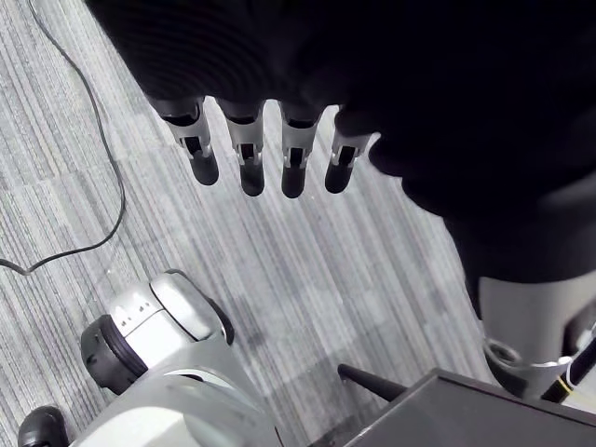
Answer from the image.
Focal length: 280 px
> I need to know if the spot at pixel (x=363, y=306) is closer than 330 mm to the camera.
No.
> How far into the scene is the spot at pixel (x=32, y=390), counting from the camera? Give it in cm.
Roughly 46.4 cm.
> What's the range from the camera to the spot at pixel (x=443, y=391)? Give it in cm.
It's 39.0 cm away.
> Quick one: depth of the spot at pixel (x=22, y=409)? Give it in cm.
I'd say 45.6 cm.
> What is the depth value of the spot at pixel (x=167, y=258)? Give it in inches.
21.9 in.
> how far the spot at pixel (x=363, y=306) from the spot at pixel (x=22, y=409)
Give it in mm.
Around 669 mm.
